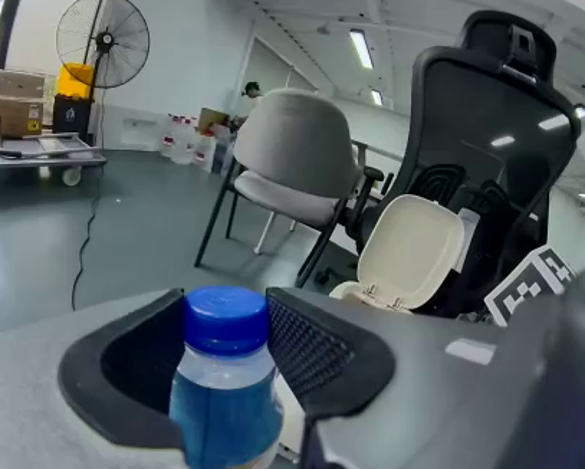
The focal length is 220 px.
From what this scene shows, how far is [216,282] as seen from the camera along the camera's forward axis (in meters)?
0.912

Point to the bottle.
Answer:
(227, 409)

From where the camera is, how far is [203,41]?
202.3 cm

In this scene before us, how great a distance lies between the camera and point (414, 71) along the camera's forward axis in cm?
48.5

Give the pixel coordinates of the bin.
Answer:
(407, 258)

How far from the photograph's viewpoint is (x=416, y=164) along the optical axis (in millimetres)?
606

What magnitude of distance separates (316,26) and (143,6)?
2834mm

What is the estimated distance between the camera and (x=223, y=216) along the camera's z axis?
4.843 ft

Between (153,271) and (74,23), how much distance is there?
2653mm

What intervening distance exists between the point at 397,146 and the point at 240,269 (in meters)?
5.909

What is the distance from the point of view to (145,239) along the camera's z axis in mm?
912

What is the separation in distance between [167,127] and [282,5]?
267.1 cm

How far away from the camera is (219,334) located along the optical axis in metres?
0.102

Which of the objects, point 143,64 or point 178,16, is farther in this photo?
point 178,16

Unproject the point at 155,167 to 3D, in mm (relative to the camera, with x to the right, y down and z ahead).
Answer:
(-1337, -636, 1789)

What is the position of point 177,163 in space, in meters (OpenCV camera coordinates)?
(-1.304, -0.800, 2.158)

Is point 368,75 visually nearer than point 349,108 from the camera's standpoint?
Yes

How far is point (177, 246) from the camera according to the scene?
983mm
